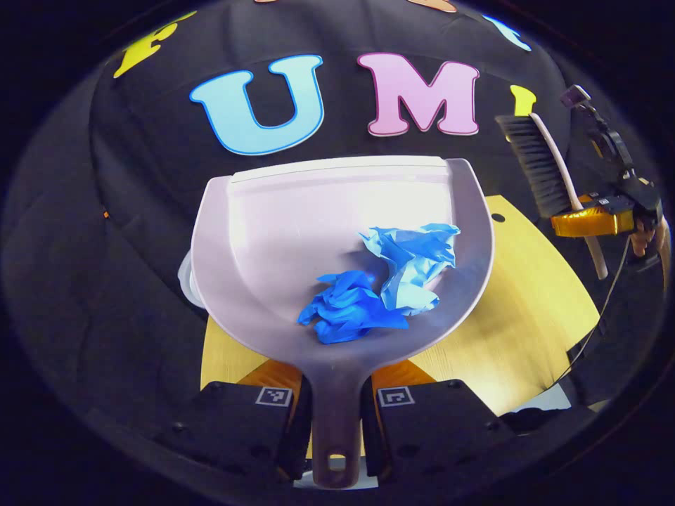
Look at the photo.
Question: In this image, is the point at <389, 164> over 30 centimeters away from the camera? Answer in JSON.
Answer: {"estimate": false}

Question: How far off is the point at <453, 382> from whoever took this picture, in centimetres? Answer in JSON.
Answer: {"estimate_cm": 7.1}

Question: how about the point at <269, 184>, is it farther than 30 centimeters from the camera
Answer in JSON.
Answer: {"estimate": false}

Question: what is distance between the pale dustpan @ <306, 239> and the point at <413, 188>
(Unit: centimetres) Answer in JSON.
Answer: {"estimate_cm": 8.7}

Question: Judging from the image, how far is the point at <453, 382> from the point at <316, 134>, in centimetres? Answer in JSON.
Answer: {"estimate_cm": 52.1}

